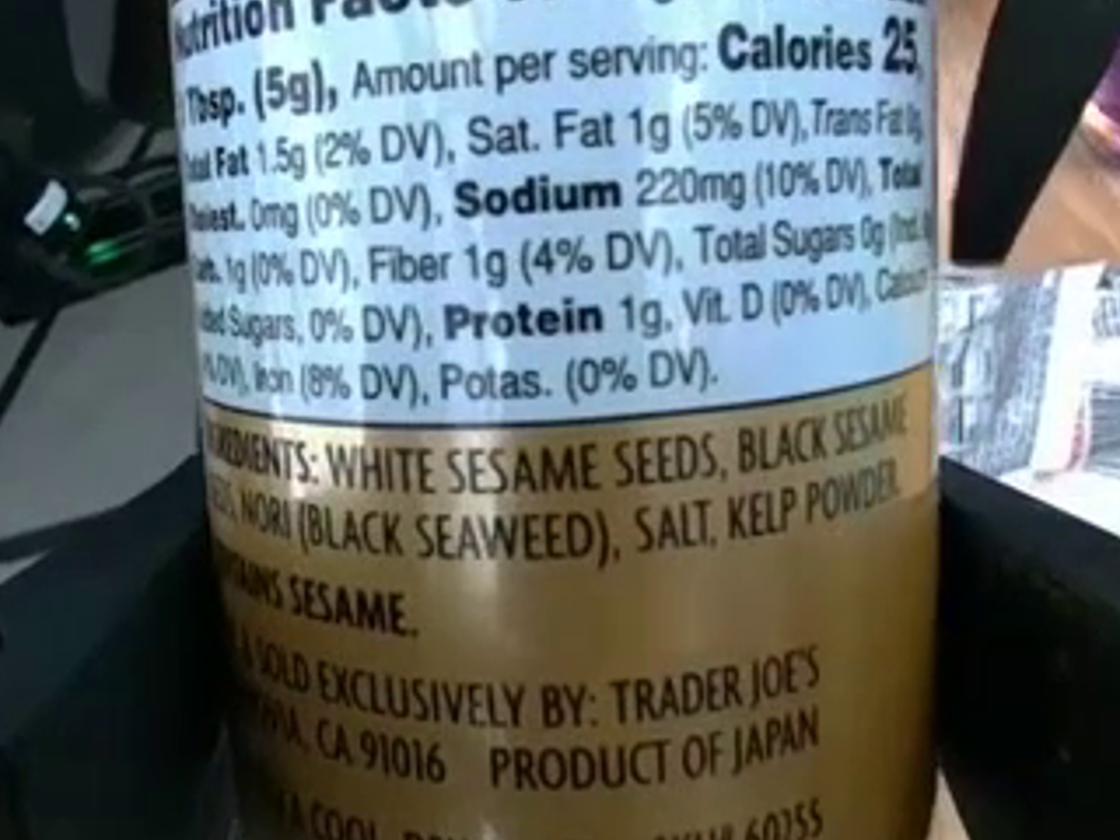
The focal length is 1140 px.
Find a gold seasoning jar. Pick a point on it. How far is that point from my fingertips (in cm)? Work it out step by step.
Where the fingertips would meet: pixel (586, 514), depth ≈ 10.9 cm
Gold seasoning jar: pixel (537, 330), depth ≈ 7.0 cm
Forward = object depth - fingertip depth = 7.0 - 10.9 = -3.9 cm
Right of the fingertips ≈ -0.7 cm
Down from the fingertips ≈ -1.8 cm
Straight-line distance = √(forward² + right² + down²) = √((-3.9)² + (-0.7)² + (-1.8)²) = 4.4 cm
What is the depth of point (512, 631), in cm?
7.1
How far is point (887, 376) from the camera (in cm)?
7.8
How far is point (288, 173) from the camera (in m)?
0.075
